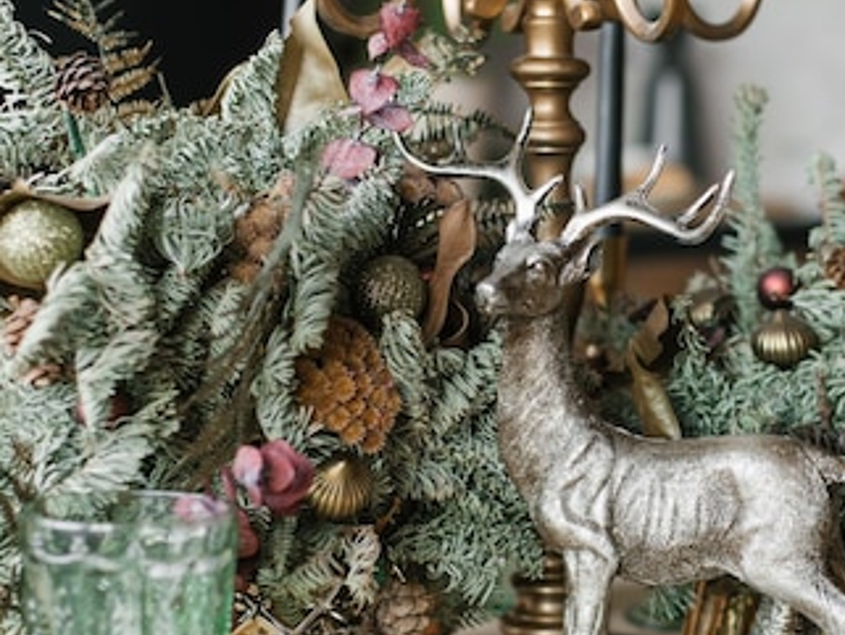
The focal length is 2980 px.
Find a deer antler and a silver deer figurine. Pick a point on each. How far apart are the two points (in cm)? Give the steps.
Deer antler: pixel (648, 214), depth: about 119.0 cm
Silver deer figurine: pixel (651, 475), depth: about 122.4 cm
Gap in the image plane: about 10.6 cm
Depth gap = 122.4 - 119.0 = 3.4 cm
Total distance = sqrt(gap in the image plane^2 + depth gap^2) = sqrt(10.6^2 + 3.4^2) = 11.1 cm
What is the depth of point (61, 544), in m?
1.078
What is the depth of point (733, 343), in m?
1.370
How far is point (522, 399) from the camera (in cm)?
121.9
